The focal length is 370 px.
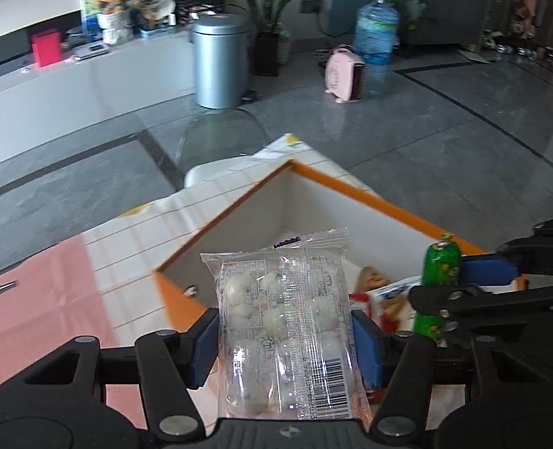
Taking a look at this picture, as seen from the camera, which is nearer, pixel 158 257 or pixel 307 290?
pixel 307 290

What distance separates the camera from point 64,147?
1.333 metres

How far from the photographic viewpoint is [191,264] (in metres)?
0.326

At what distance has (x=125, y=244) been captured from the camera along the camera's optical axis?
0.452 metres

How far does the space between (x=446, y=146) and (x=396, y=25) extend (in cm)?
106.4

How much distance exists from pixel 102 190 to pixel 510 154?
69.53 inches

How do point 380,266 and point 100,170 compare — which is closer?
point 380,266

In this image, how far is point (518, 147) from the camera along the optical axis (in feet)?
5.187

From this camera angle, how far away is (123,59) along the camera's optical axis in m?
1.368

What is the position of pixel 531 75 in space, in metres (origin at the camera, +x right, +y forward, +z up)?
(2.439, 2.738, 1.454)

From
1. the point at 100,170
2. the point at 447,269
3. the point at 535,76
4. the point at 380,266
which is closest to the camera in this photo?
the point at 447,269

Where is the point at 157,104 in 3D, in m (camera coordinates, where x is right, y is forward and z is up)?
(-0.556, 1.596, 0.556)

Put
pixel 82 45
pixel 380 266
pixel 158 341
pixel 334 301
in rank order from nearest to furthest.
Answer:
pixel 158 341 < pixel 334 301 < pixel 380 266 < pixel 82 45

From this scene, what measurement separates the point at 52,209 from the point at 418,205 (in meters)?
1.230

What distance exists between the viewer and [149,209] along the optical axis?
501 mm

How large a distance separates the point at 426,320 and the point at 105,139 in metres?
1.483

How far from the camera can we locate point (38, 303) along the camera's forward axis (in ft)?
1.232

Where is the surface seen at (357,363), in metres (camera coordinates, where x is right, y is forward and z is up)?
(0.029, 0.126, -0.050)

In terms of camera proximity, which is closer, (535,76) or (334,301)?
(334,301)

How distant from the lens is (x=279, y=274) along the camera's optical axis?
149 millimetres

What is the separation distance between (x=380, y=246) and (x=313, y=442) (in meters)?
0.381

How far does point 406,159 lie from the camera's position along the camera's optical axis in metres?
1.378

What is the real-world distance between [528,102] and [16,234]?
9.984ft
